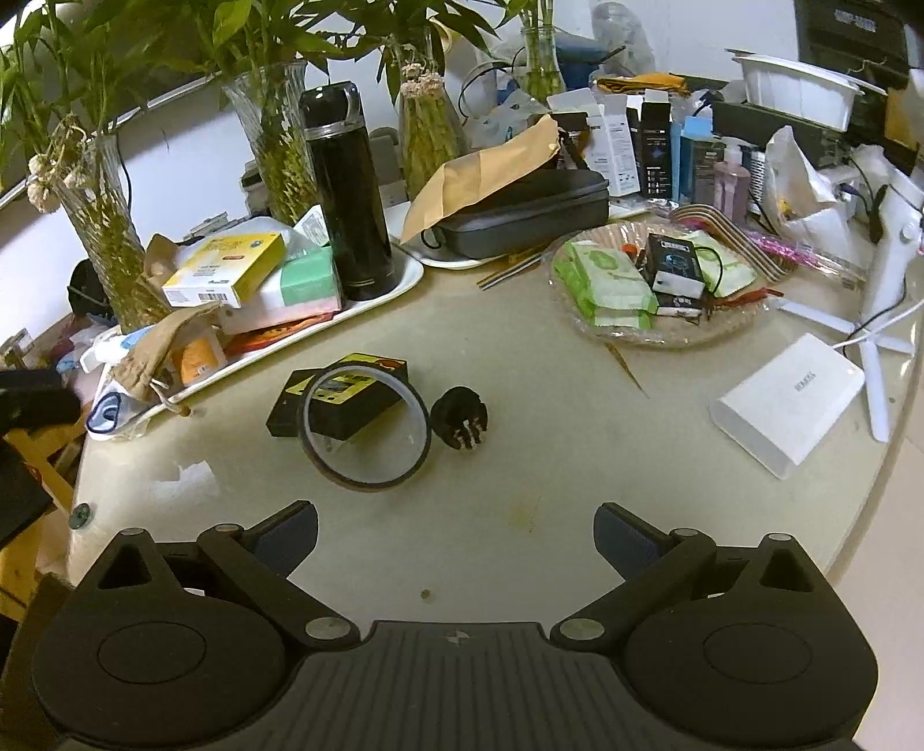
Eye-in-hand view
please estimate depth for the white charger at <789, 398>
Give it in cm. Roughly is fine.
Looks like 25 cm.
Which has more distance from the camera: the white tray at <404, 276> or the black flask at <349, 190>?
The white tray is the more distant one.
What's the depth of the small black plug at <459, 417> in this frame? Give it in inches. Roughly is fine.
Roughly 11 in.
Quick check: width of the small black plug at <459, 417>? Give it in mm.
About 39 mm across.
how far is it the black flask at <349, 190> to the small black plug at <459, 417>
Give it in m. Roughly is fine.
It comes to 0.27 m.
